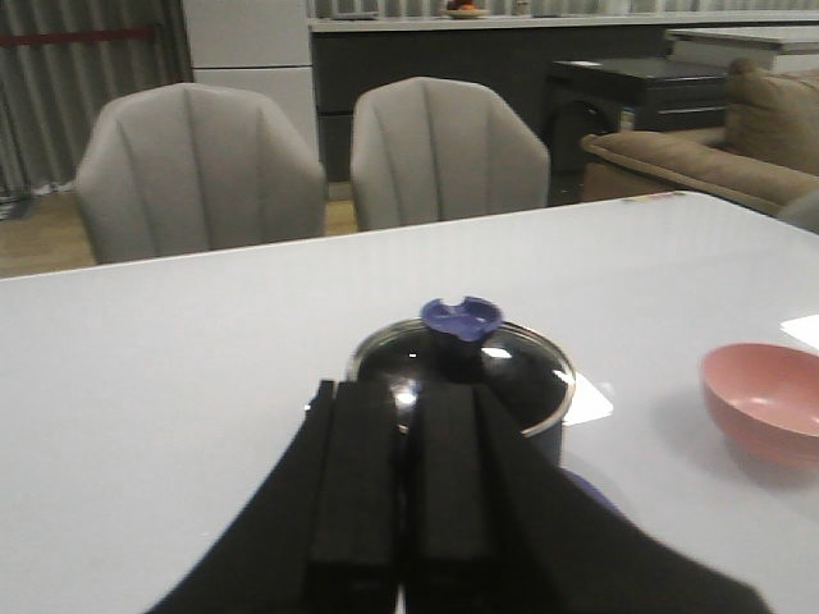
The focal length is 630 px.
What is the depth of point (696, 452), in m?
0.521
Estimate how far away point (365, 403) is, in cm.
10.8
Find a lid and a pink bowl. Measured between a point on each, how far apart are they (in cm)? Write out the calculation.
Lid: pixel (462, 344), depth ≈ 43.6 cm
Pink bowl: pixel (760, 386), depth ≈ 56.2 cm
Difference across the image ≈ 27.9 cm
Depth difference = 56.2 - 43.6 = 12.6 cm
Straight-line distance = √(difference across the image² + depth difference²) = √(27.9² + 12.6²) = 30.6 cm
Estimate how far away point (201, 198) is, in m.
1.365
